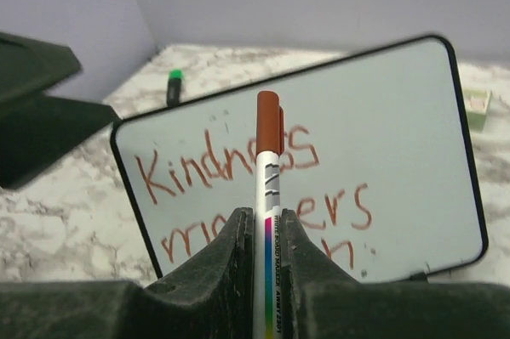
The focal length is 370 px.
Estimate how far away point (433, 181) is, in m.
0.319
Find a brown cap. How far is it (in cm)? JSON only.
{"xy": [271, 138], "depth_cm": 16.7}
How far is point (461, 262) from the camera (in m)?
0.328
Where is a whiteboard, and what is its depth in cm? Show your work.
Location: (379, 181)
Endpoints: (141, 231), (470, 143)
Size in the image = √((470 − 141)² + (231 − 143)²) = 341 px
True size ≈ 29.5 cm
Depth = focal length × true size / size in the image = 370 × 29.5 / 341 = 32.0 cm
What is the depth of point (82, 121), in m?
0.224
